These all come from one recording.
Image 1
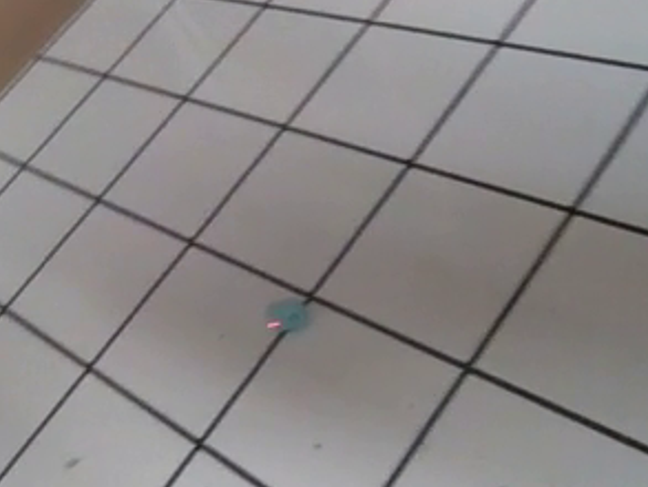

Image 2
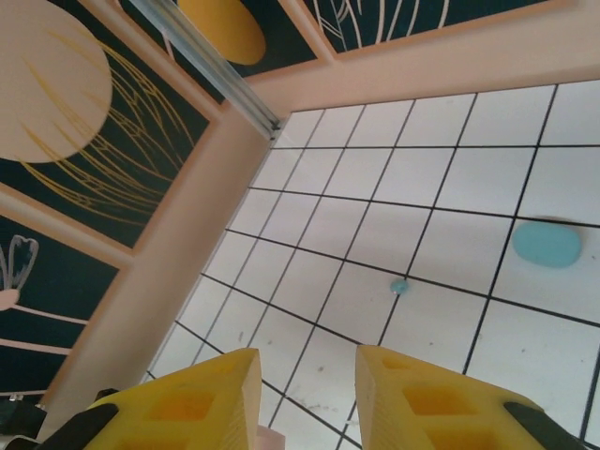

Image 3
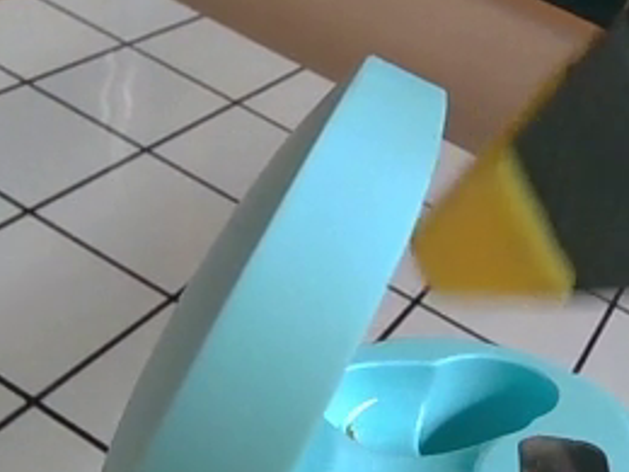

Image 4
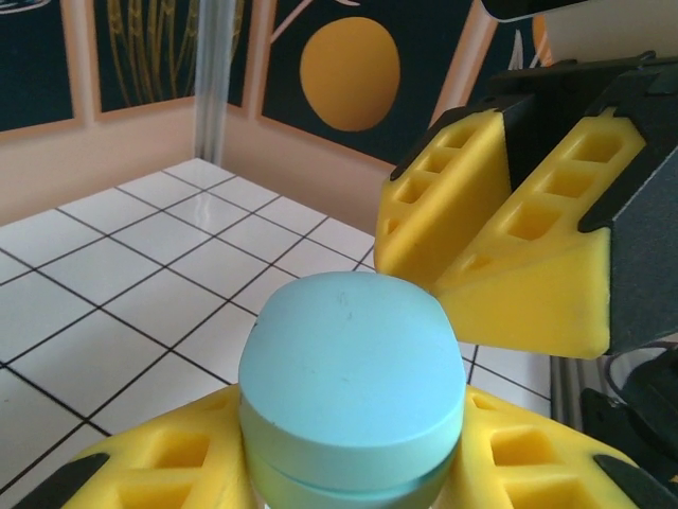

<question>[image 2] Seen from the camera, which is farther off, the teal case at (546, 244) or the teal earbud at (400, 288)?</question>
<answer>the teal earbud</answer>
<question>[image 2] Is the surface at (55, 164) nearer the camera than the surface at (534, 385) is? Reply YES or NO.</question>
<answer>NO</answer>
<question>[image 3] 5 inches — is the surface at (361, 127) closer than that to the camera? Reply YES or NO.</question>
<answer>YES</answer>
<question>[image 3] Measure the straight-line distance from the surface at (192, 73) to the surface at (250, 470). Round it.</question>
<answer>About 27 inches.</answer>
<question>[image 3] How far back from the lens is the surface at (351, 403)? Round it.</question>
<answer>Depth: 4 inches.</answer>
